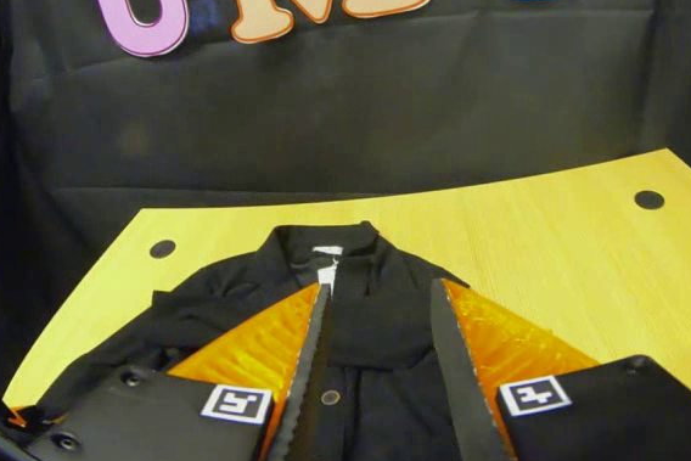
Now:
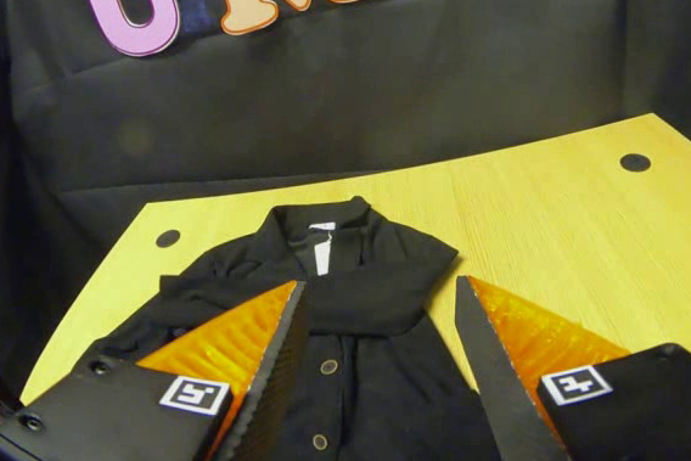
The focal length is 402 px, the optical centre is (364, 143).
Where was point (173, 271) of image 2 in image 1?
[166, 287]
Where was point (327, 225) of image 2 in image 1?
[333, 249]
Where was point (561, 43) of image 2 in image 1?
[583, 72]
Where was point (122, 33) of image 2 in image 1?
[127, 31]
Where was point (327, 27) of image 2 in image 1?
[344, 42]
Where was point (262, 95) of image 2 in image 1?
[270, 106]
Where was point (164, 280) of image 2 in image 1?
[157, 295]
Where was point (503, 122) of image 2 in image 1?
[517, 149]
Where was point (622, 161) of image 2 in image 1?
[636, 197]
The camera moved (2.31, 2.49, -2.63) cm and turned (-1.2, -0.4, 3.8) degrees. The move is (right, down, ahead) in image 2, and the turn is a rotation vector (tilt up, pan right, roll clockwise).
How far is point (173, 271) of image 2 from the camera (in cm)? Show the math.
Same point in image 1: (166, 287)
Lens distortion: too large to triangulate
Depth by eye ≈ 52.3 cm
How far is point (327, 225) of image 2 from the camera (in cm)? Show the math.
Same point in image 1: (333, 249)
Lens distortion: too large to triangulate
Depth by eye ≈ 57.9 cm
